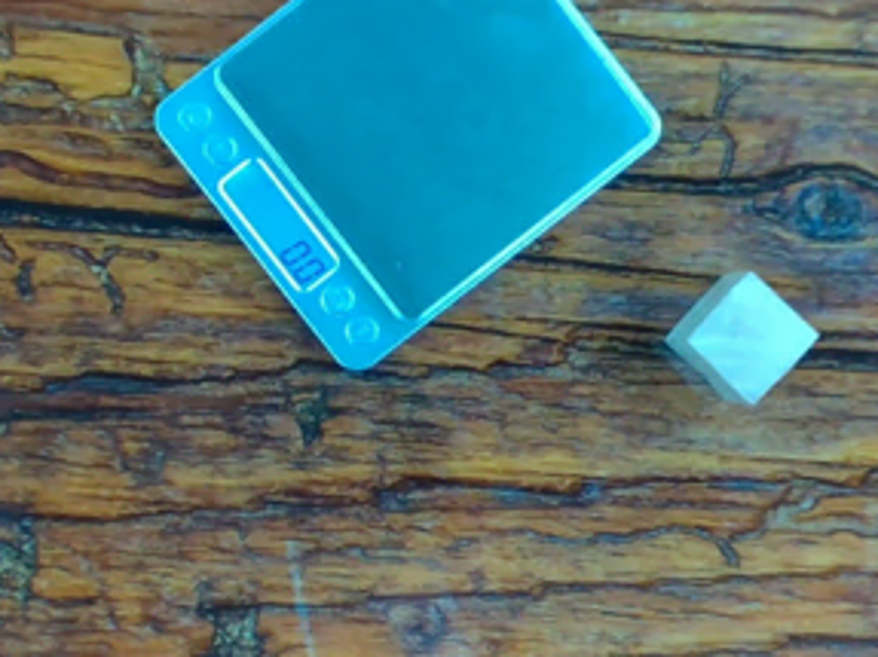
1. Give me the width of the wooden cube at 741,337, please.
about 3.4 cm
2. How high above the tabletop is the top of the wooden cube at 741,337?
about 2.9 cm
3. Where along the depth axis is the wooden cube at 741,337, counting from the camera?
about 41.4 cm
